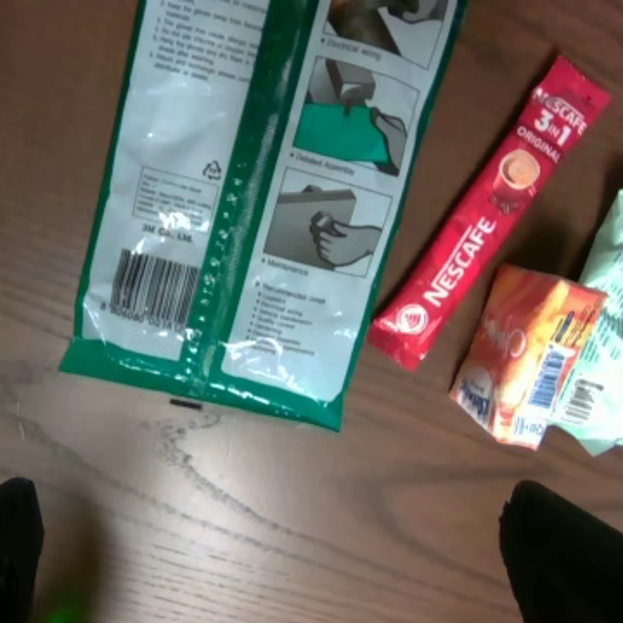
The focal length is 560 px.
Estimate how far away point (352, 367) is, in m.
0.27
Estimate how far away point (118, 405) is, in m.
0.28
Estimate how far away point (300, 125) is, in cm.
24.0
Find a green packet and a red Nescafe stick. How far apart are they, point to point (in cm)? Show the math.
Green packet: at (281, 92), depth ≈ 23.8 cm
Red Nescafe stick: at (568, 101), depth ≈ 25.2 cm
Difference in the image plane ≈ 13.0 cm
Depth difference = 25.2 - 23.8 = 1.4 cm
Distance = √(difference in the image plane² + depth difference²) = √(13.0² + 1.4²) = 13.1 cm
